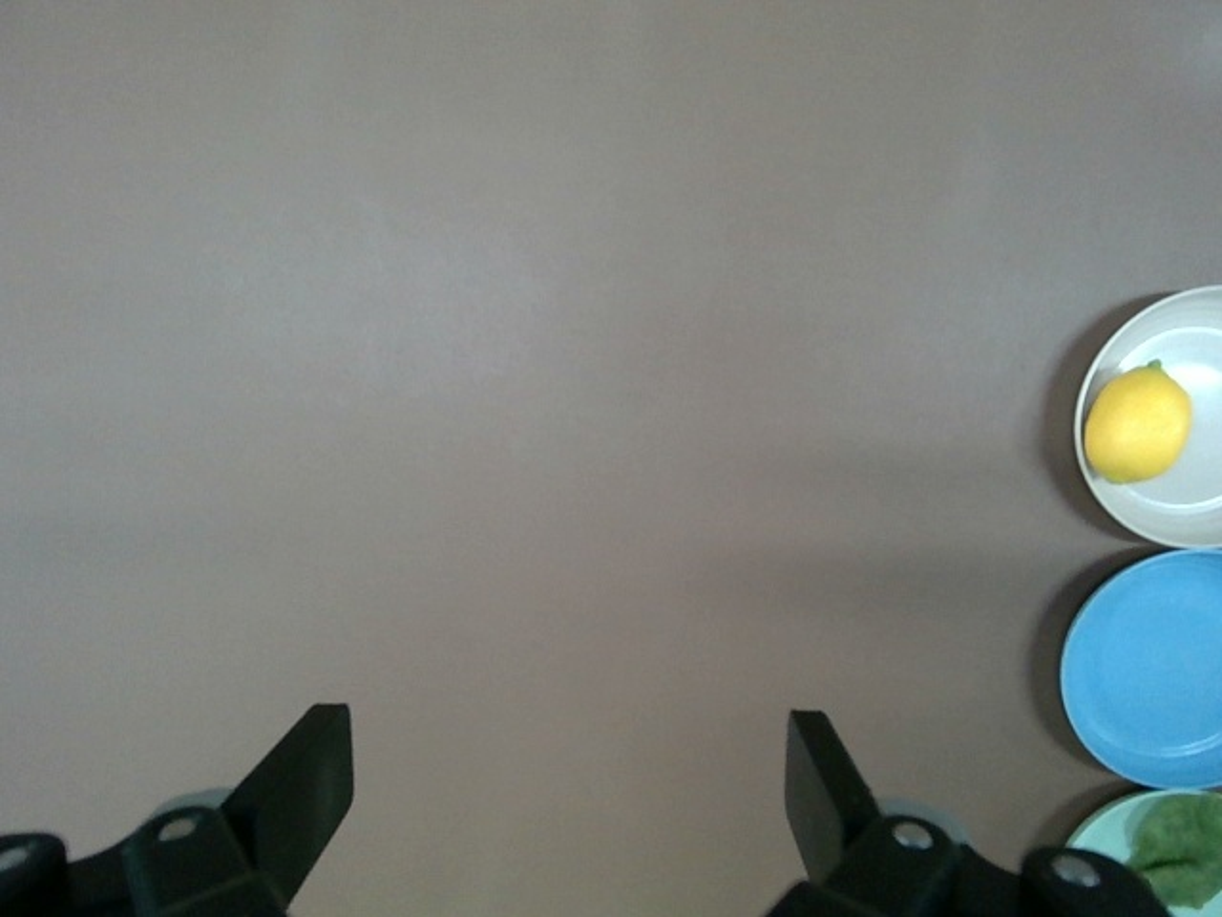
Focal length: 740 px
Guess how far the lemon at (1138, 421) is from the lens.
52.4 cm.
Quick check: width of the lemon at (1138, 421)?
Around 8.0 cm across.
